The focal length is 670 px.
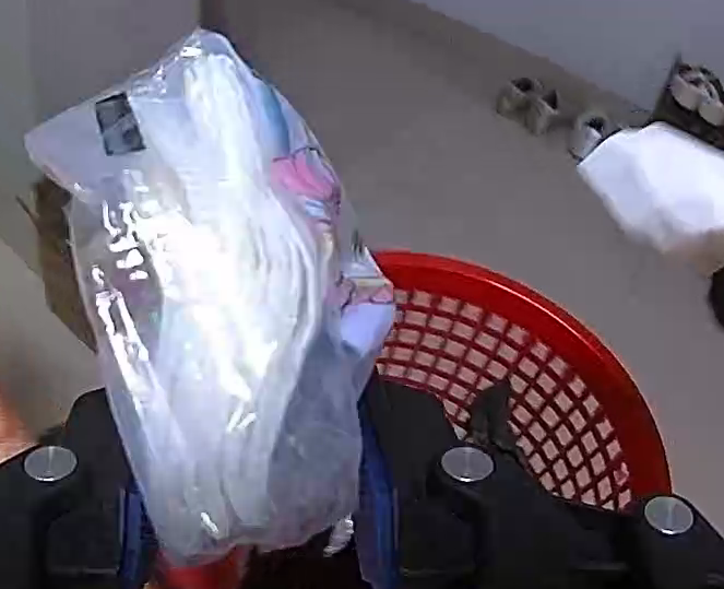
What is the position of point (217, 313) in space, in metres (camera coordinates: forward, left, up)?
(0.081, 0.018, -0.002)

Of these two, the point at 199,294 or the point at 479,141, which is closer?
the point at 199,294

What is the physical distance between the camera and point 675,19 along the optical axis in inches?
60.73

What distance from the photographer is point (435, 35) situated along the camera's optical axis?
1.961m

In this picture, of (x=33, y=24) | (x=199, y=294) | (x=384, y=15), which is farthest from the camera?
(x=384, y=15)

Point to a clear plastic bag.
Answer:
[222,302]

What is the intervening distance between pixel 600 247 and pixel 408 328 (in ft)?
4.025

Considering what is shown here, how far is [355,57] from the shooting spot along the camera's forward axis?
1818mm

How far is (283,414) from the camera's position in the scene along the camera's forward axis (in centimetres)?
8.1

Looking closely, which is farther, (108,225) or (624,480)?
(624,480)

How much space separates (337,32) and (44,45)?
1.297 m

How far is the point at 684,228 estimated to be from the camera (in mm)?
158

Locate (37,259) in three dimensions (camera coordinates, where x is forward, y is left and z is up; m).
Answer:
(1.063, 0.553, 0.047)

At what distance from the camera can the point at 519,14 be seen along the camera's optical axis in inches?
70.47

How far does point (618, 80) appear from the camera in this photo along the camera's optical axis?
5.696ft

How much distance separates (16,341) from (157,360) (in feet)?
3.513

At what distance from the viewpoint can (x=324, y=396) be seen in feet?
0.288

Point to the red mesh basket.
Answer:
(517, 378)

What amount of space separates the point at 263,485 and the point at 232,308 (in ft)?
0.073
